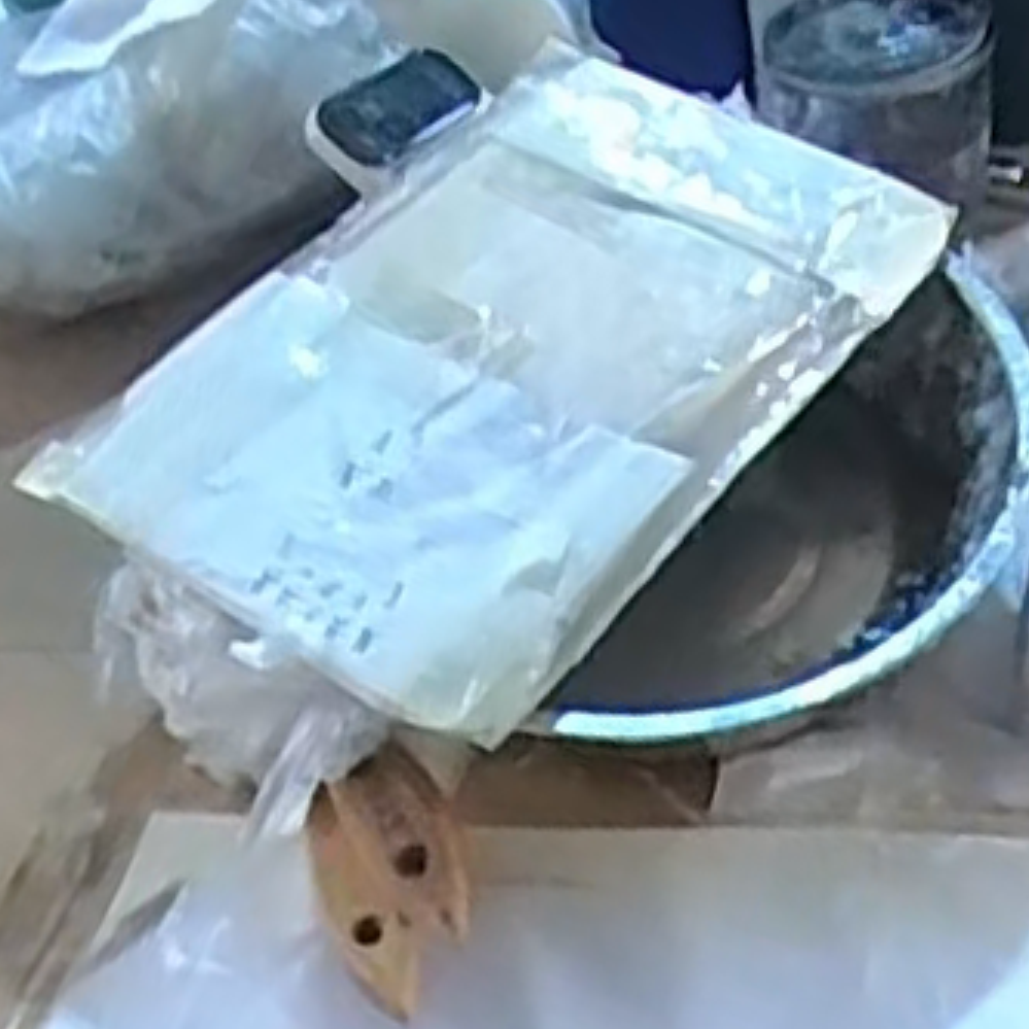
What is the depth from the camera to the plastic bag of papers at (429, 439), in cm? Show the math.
Edge pixels: (23, 486), (948, 209)
True size across the line of sight ≈ 30.0 cm
Apparent size = √((948 − 23)² + (486 − 209)²) = 966 px
Focal length ≈ 1760 px
Depth = focal length × true size ÷ apparent size = 1760 × 30.0 ÷ 966 = 54.7 cm
